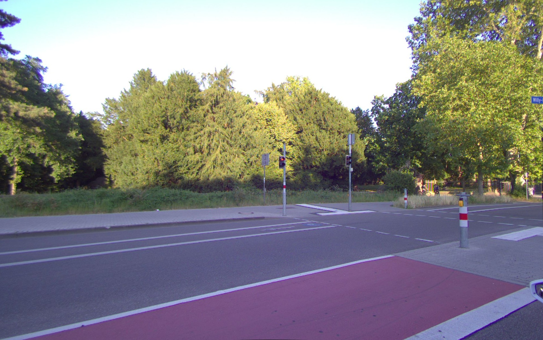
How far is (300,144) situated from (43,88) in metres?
34.5

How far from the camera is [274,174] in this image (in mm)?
34133

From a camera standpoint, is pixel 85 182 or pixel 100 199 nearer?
pixel 100 199

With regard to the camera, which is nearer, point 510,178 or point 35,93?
point 510,178

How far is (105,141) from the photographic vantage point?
135 feet

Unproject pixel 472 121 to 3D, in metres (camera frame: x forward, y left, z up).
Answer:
(24.42, -17.45, 4.21)

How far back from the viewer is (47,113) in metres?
27.4

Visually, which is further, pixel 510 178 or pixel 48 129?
pixel 48 129

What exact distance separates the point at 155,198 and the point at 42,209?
16.0ft

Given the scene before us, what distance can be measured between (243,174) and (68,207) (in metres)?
21.0

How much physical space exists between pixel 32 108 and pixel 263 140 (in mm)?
23796

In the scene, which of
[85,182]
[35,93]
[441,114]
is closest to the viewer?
[441,114]

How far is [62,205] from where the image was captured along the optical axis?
13.0 m

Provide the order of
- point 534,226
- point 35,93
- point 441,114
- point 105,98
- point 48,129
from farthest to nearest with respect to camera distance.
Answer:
point 105,98, point 48,129, point 35,93, point 441,114, point 534,226

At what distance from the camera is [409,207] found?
1748 cm

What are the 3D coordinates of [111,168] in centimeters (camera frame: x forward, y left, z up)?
(3807, 2216, 53)

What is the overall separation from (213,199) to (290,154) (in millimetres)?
24205

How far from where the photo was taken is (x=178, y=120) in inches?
1385

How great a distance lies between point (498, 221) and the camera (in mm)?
10923

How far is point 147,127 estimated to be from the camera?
32.9m

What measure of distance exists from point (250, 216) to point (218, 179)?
2255cm

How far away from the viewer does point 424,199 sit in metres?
19.3

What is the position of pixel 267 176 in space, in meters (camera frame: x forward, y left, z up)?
(33.59, 0.71, -0.51)
